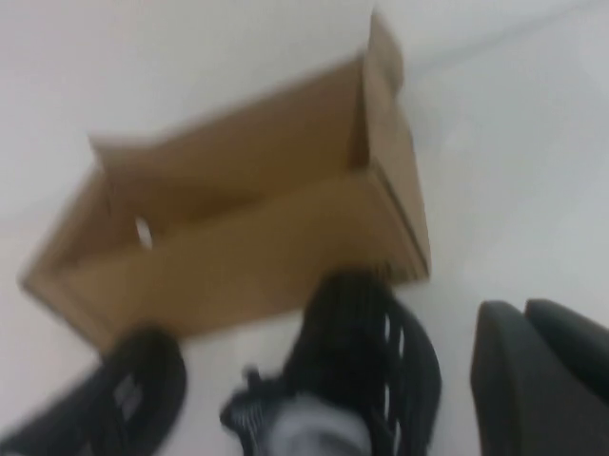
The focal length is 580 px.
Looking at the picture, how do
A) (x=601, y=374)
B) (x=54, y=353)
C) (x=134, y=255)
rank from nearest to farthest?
(x=601, y=374) → (x=134, y=255) → (x=54, y=353)

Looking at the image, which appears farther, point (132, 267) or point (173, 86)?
point (173, 86)

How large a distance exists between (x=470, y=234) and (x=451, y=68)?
0.290m

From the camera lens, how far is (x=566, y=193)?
0.444m

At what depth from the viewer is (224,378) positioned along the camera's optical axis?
481 millimetres

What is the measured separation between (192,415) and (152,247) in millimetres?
141

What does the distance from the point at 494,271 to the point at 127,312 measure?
309 millimetres

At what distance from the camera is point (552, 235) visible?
0.420m

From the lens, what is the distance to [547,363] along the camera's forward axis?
0.090m

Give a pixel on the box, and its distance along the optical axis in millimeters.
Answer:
(239, 267), 453 millimeters

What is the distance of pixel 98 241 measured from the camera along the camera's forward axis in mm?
578

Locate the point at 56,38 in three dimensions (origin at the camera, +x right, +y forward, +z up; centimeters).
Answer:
(-30.2, 71.6, 24.9)

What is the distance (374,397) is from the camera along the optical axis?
0.327 meters

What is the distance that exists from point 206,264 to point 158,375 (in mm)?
103

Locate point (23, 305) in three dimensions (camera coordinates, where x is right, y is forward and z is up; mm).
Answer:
(-379, 790, -89)

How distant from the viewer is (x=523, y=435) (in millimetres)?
70

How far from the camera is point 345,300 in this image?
1.242 feet

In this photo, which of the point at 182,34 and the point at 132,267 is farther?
the point at 182,34
